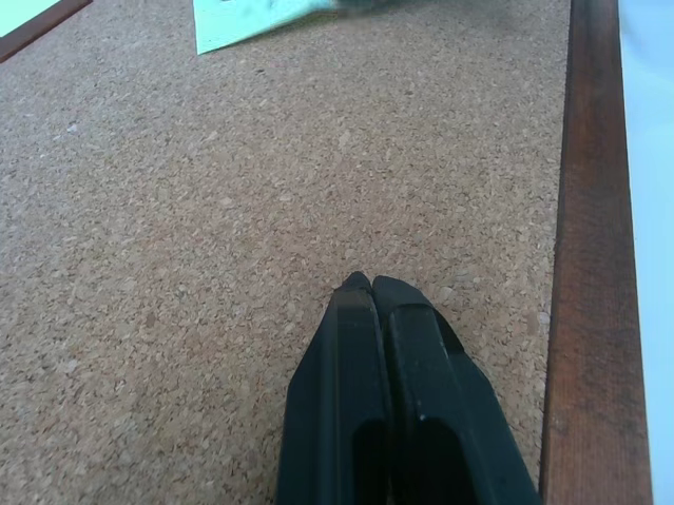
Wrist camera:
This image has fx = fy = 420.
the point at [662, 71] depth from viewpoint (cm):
15.3
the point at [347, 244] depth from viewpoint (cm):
11.7
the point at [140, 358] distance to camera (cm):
10.1
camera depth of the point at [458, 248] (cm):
11.2
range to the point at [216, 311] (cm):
10.7
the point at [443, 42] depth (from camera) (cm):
17.8
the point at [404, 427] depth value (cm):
6.2
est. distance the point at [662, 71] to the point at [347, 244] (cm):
13.9
